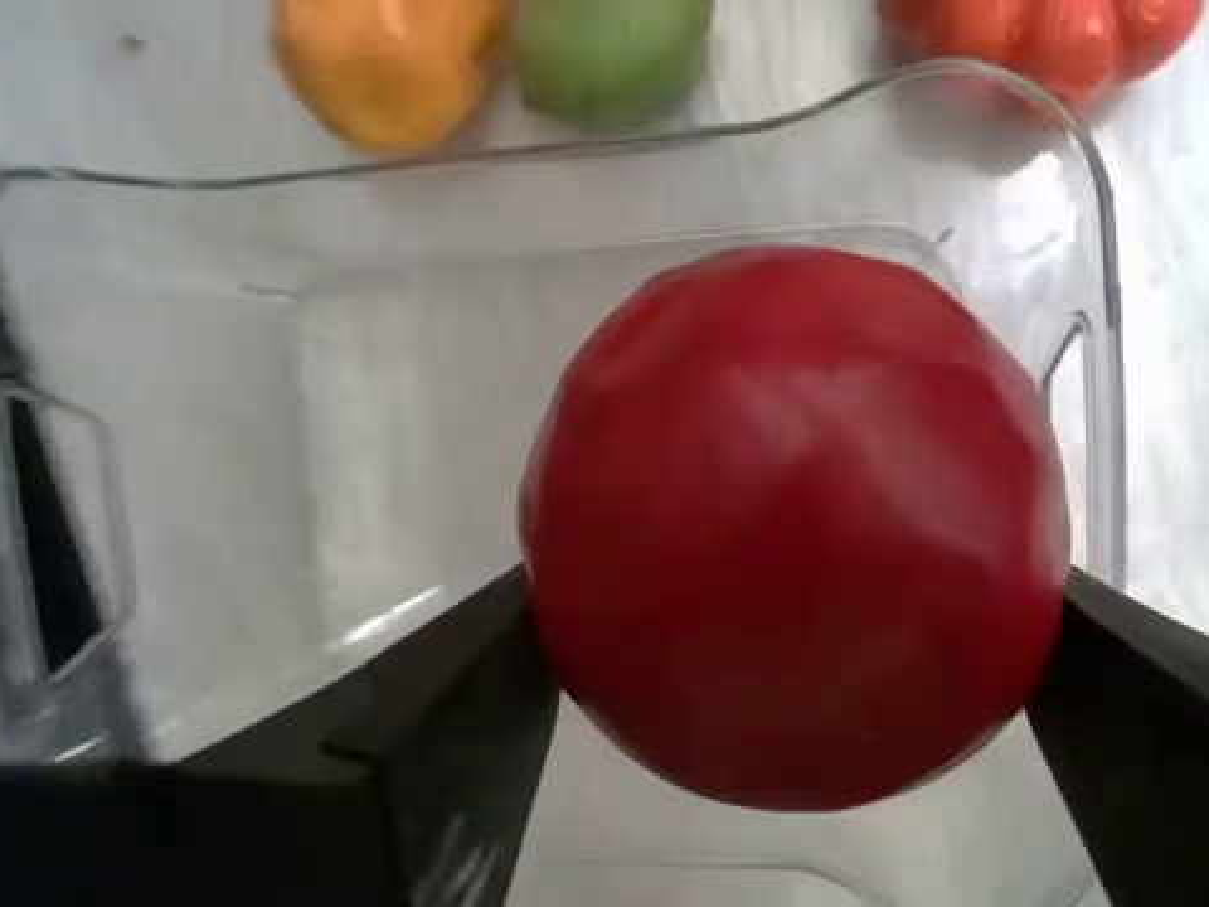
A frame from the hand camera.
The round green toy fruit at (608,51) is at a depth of 8 in.
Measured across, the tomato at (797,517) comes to 2 in.
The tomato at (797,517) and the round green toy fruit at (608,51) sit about 7 in from each other.
